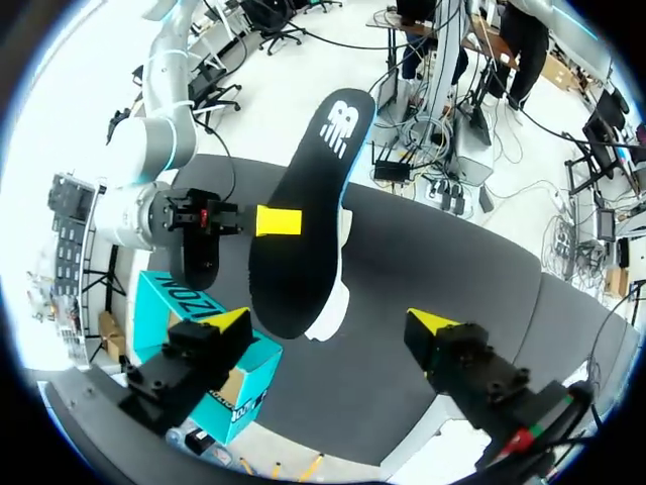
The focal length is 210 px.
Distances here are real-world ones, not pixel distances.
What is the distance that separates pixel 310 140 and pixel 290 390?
20.48 inches

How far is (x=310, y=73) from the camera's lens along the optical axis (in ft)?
5.290

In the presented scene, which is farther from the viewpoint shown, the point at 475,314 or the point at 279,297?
the point at 475,314

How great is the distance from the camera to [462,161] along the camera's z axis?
0.862 metres

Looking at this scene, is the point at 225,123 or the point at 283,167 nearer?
the point at 283,167

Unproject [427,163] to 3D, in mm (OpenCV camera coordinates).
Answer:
(561, -415, 1037)

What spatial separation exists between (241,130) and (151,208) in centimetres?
178.2

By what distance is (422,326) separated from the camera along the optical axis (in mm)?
83

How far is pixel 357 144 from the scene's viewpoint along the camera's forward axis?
17.5 cm

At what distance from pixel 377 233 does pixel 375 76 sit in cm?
176.6

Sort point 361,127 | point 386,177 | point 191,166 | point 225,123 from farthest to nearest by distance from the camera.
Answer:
1. point 225,123
2. point 386,177
3. point 191,166
4. point 361,127

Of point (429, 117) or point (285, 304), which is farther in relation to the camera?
point (429, 117)

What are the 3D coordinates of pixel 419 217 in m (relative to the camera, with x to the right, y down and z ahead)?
(0.200, -0.044, 0.426)

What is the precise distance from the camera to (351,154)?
177 millimetres

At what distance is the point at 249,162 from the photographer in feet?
1.819

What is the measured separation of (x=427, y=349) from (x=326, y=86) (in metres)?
1.998

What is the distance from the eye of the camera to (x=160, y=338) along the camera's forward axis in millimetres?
492

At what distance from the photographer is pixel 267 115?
1.585 metres

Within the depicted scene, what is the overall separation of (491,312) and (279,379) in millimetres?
521

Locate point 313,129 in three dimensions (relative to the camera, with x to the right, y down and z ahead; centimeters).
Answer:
(-1.3, -10.4, 18.6)

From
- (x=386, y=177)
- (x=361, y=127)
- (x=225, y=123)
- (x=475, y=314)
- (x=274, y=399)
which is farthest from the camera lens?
(x=225, y=123)

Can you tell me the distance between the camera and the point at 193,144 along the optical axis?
0.310 m

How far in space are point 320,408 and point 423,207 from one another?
0.529 meters
